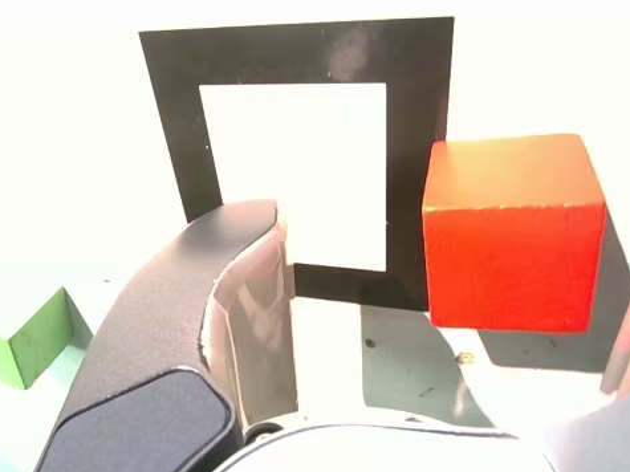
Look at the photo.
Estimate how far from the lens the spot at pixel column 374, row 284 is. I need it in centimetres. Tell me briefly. Approximately 19.9 cm.
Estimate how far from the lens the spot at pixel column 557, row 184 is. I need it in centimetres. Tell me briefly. Approximately 12.8 cm.
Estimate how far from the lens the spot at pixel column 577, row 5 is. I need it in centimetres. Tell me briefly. Approximately 13.3 cm.
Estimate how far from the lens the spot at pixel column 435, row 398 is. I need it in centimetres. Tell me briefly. Approximately 22.6 cm.
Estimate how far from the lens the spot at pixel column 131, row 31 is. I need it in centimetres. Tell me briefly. Approximately 16.6 cm.
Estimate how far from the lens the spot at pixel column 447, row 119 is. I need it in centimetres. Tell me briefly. Approximately 15.7 cm.
